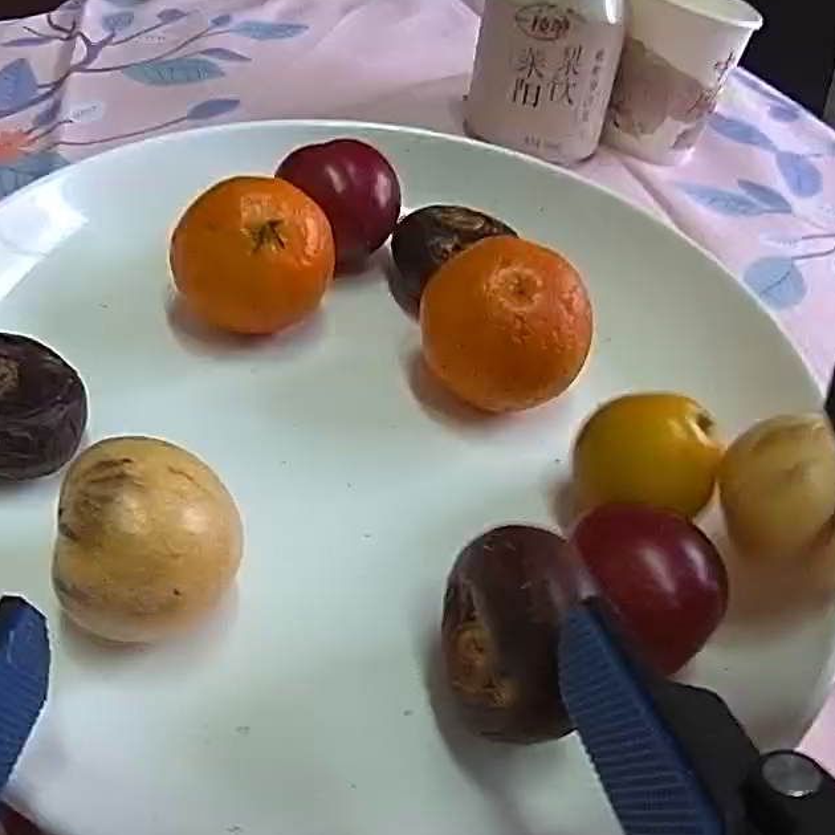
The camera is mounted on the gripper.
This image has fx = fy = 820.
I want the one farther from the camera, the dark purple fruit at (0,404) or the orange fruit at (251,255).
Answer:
the orange fruit
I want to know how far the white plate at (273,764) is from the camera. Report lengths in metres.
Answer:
0.147 m
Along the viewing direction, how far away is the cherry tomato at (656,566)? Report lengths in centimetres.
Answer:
14.6 cm
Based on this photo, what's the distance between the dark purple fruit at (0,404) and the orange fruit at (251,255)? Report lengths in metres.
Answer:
0.076 m
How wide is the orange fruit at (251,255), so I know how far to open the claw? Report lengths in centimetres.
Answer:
4.4 cm
